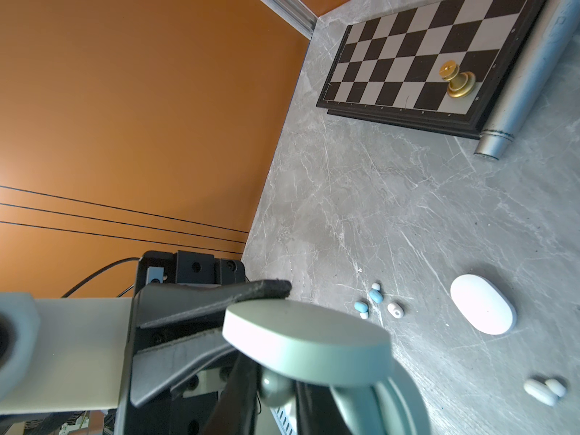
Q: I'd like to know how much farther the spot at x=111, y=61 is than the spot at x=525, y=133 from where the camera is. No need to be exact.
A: 9 inches
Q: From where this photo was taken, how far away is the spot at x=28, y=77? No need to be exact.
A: 18 inches
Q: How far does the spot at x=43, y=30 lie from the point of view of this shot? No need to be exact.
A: 17 inches
